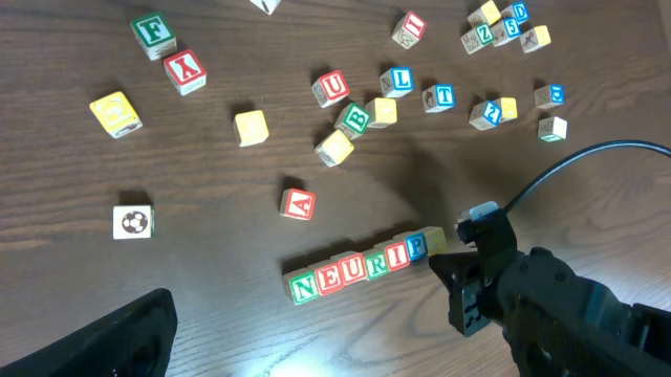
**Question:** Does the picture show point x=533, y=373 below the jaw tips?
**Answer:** Yes.

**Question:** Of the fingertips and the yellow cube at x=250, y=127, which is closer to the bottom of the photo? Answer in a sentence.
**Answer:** The fingertips are closer to the bottom edge than the yellow cube at x=250, y=127.

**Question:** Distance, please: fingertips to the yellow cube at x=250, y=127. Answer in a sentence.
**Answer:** The distance separating the yellow cube at x=250, y=127 from the fingertips is 11.9 inches.

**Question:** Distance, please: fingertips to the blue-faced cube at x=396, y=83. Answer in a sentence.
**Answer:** The distance separating the blue-faced cube at x=396, y=83 from the fingertips is 15.3 inches.

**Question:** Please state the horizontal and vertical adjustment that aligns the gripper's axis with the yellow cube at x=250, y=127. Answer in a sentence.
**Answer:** The alignment correction needed for the yellow cube at x=250, y=127 in the gripper's own frame is 3.7 inches left and 1.1 inches down.

